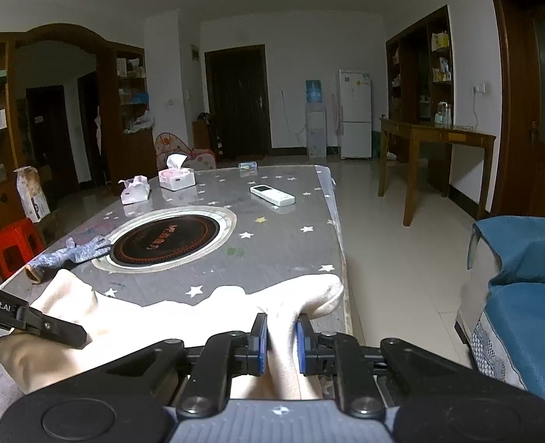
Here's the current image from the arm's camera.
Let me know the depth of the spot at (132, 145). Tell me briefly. Close to 3.73 metres.
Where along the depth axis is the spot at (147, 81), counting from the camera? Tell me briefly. Depth: 3.81 metres.
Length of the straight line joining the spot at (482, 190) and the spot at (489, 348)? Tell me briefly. approx 1.80 metres
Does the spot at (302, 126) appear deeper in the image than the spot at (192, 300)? Yes.
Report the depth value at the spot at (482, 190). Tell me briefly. It's about 1.96 metres away.
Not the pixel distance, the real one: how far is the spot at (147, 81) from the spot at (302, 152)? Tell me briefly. Looks like 2.85 metres.
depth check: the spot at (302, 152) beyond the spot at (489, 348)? Yes.
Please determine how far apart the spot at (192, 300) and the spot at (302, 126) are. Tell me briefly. approx 4.73 metres
